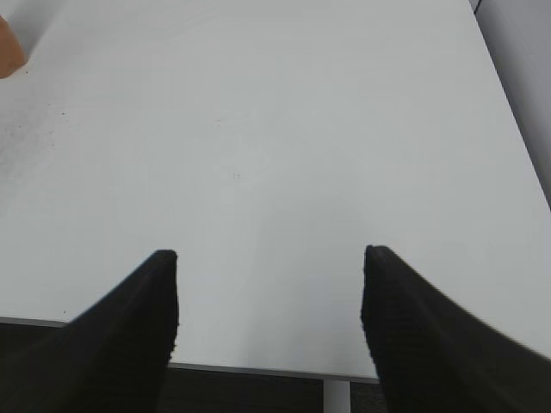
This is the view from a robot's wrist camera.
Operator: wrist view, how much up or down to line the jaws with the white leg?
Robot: down 21.3 centimetres
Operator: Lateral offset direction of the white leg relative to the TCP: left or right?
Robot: right
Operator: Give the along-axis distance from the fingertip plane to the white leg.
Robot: 14.2 centimetres
